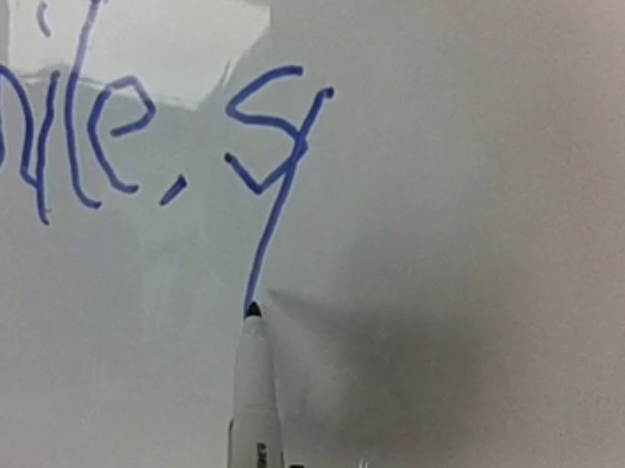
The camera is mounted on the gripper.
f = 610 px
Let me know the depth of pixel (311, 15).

about 12.8 cm

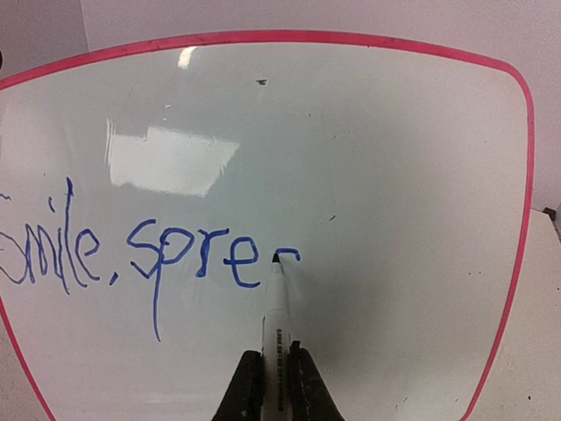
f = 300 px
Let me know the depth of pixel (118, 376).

about 15.1 cm

